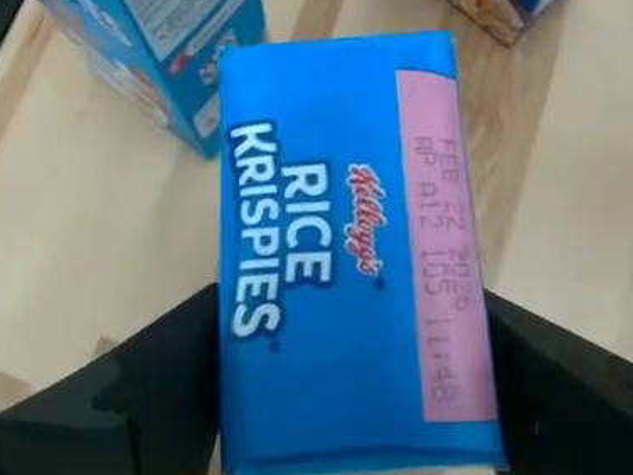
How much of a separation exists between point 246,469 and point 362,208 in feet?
0.13

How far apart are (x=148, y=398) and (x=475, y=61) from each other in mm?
197

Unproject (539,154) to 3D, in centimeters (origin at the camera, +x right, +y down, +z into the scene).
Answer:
(8.4, -3.2, 20.8)

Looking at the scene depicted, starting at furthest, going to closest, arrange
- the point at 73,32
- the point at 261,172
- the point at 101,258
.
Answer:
the point at 101,258, the point at 73,32, the point at 261,172

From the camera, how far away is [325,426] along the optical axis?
0.248 ft

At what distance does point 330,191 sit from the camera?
83 millimetres

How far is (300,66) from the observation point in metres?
0.09

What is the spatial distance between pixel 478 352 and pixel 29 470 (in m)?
0.06

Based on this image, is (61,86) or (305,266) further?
(61,86)

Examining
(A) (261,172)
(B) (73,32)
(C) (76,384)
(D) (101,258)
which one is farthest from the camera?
(D) (101,258)

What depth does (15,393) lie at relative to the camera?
0.20 m

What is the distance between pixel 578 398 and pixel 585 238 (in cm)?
14.9

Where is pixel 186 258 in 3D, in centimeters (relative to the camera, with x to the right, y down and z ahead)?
(-5.0, 0.8, 20.7)

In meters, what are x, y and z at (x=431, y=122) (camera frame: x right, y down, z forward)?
(0.018, -0.018, 0.086)

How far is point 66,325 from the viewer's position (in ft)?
0.67

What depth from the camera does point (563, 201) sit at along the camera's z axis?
204mm

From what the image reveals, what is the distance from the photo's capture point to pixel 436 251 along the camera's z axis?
0.267 ft

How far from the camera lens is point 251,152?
86mm

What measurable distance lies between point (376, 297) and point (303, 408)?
19 mm

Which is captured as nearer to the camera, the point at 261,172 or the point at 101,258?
the point at 261,172

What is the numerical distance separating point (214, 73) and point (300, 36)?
69 mm

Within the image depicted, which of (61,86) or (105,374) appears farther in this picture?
(61,86)

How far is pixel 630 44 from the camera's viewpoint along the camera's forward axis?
8.47 inches
